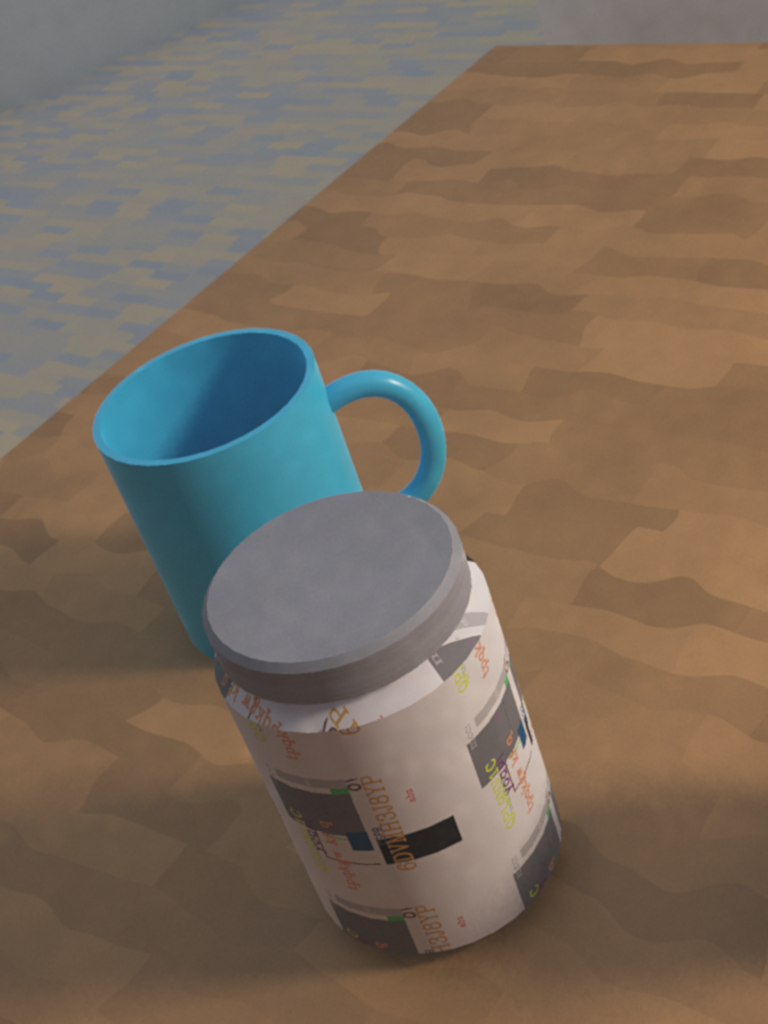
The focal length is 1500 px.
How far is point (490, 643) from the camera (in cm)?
39.8
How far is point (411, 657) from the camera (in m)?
0.38
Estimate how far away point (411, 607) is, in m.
0.38
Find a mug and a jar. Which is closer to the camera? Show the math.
Mug: pixel (246, 470), depth ≈ 51.4 cm
Jar: pixel (385, 719), depth ≈ 37.9 cm
Compare the depths: 37.9 < 51.4
Closer to the camera: jar
